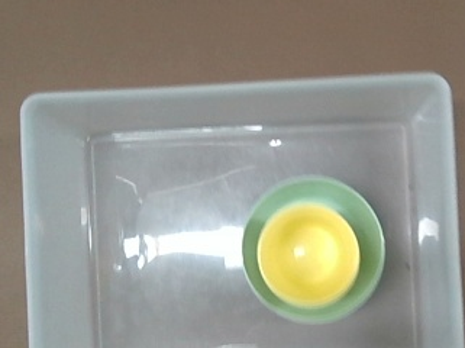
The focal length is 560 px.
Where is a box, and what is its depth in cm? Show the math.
Location: (55, 261)
Edge pixels: (25, 255), (458, 235)
Size in the image = sqrt((458 - 25)^2 + (255 - 235)^2) = 433 px
Physical size: about 31.8 cm
Depth = focal length * physical size / size in the image = 560 * 31.8 / 433 = 41.1 cm
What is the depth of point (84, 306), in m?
0.499
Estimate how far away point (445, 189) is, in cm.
42.2
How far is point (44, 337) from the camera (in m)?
0.419
